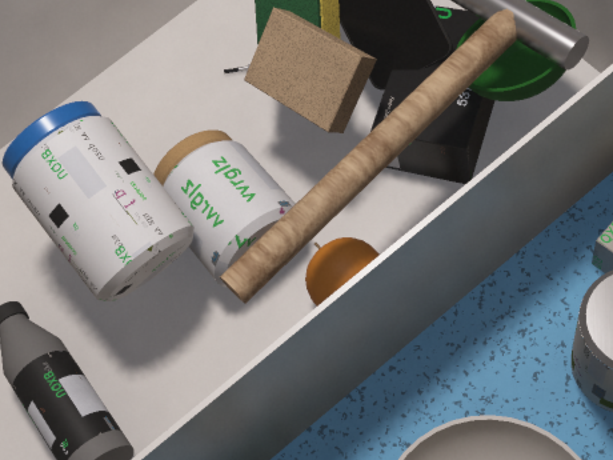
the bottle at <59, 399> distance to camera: 70.6 cm.
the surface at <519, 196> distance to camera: 64.7 cm.
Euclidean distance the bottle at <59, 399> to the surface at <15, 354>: 5.6 cm.
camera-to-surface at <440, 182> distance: 77.0 cm.
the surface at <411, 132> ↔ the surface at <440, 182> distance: 13.7 cm.
